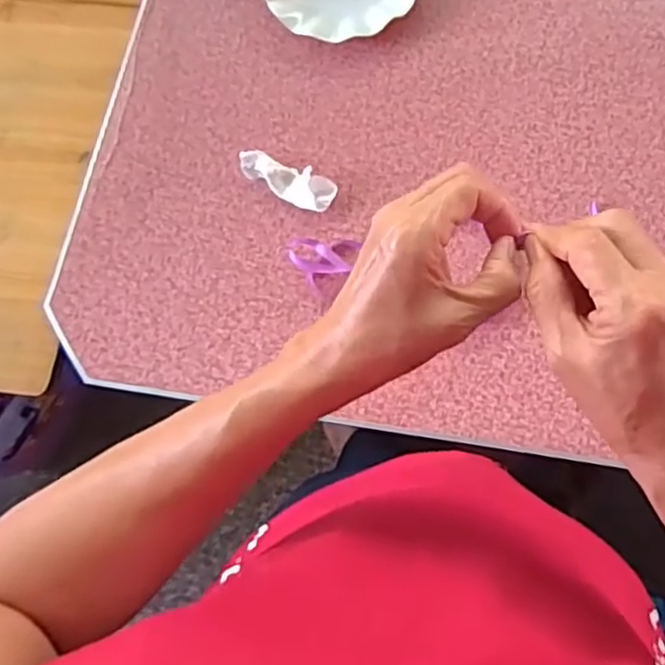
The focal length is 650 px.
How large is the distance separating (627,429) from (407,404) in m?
0.372

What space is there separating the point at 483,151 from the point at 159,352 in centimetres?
39.6

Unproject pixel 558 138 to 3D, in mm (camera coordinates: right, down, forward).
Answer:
(245, -209, 646)

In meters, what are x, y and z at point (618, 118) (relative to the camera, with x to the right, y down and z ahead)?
(0.311, -0.231, 0.631)

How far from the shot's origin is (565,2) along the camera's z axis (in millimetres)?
653

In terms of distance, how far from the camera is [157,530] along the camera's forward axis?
1.241 feet

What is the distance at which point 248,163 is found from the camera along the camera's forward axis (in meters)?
0.705

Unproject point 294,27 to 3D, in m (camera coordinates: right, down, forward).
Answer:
(-0.044, -0.349, 0.709)

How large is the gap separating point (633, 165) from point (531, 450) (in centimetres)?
31.3

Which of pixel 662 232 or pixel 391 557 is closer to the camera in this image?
pixel 391 557

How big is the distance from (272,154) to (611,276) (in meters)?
0.509

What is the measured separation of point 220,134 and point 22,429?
817mm

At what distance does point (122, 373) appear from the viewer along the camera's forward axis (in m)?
0.735

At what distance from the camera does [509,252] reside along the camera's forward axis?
32.6 centimetres

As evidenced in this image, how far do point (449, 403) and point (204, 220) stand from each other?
1.068ft

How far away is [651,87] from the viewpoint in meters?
0.625

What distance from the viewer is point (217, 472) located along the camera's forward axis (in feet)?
1.215

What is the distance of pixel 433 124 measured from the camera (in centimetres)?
68.0

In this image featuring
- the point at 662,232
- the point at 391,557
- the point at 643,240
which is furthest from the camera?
the point at 662,232

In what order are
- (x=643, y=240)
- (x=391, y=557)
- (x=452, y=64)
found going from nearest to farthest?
(x=643, y=240) < (x=391, y=557) < (x=452, y=64)

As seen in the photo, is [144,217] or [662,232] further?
[144,217]

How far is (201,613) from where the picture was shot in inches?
10.83

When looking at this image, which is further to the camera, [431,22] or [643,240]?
[431,22]
